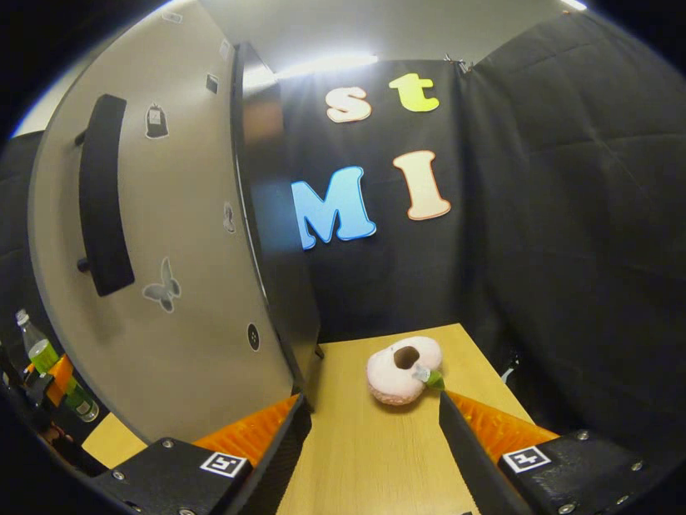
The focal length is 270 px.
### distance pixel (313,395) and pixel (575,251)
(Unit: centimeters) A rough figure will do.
84

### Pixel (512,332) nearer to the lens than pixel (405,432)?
no

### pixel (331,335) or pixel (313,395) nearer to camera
pixel (313,395)

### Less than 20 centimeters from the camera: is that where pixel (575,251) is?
no

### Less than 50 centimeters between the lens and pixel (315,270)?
no

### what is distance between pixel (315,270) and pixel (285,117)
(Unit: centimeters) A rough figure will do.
79

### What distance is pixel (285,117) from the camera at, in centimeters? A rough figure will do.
103

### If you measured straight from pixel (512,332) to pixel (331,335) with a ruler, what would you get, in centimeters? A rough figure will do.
70

